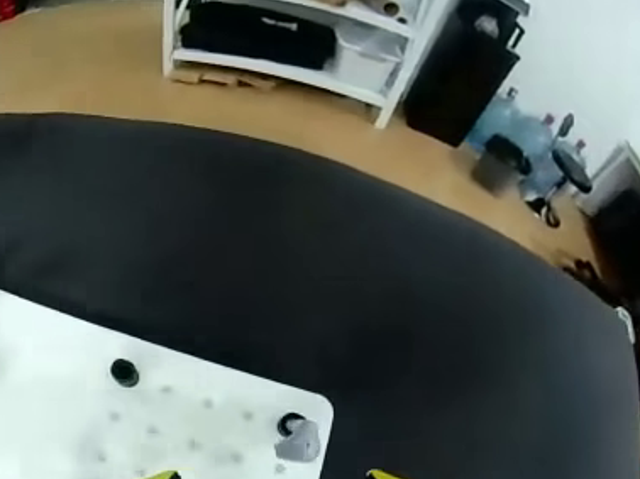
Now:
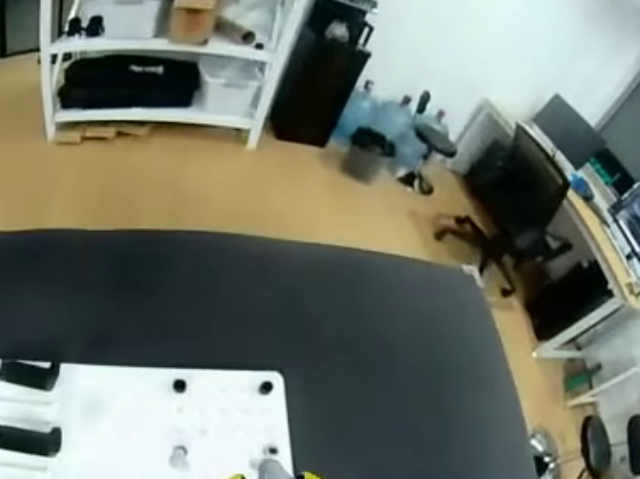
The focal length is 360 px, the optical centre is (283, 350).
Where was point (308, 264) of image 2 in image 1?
[429, 232]
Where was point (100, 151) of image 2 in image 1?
[216, 95]
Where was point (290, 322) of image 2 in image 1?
[377, 312]
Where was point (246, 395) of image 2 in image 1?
[248, 425]
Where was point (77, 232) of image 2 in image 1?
[96, 119]
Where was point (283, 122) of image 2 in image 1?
[417, 110]
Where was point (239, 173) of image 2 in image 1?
[360, 148]
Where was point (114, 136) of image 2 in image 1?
[234, 84]
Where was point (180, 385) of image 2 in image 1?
[126, 372]
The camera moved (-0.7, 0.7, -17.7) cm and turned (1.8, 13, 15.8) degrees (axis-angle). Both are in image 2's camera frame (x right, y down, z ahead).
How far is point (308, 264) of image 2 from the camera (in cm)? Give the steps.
Match in image 1: (429, 232)
Lens distortion: too large to triangulate
Depth: about 44.0 cm
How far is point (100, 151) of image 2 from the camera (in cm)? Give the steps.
Match in image 1: (216, 95)
Lens distortion: too large to triangulate
Depth: about 143.9 cm
